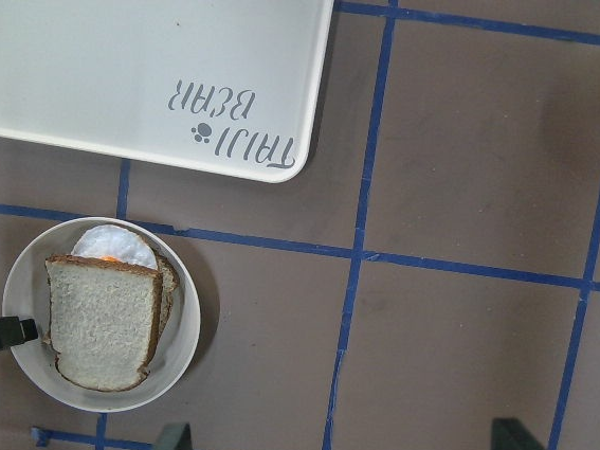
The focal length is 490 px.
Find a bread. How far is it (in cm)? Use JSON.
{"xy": [105, 302], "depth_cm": 46.8}
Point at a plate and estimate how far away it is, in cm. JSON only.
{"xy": [28, 291], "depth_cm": 50.3}
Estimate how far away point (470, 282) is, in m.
0.50
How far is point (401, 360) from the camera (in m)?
0.51
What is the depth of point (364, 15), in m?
0.47
